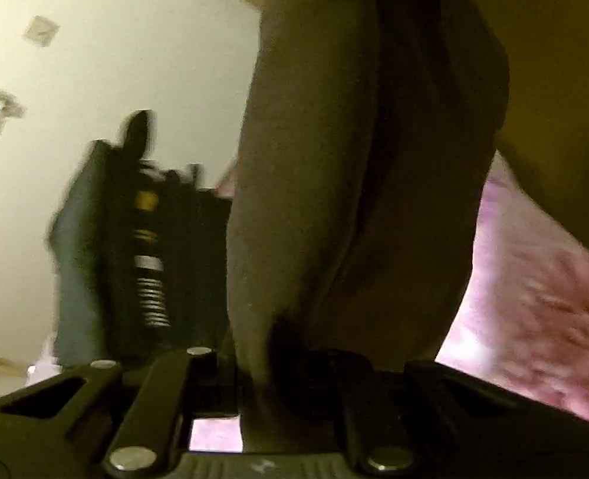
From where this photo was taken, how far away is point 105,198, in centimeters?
About 51.9 cm.
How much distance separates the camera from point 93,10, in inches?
About 50.9 in.
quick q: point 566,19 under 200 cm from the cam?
Yes.
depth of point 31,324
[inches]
About 75.4 in.
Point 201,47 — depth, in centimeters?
About 156.0 cm.
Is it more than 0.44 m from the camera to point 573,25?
Yes.
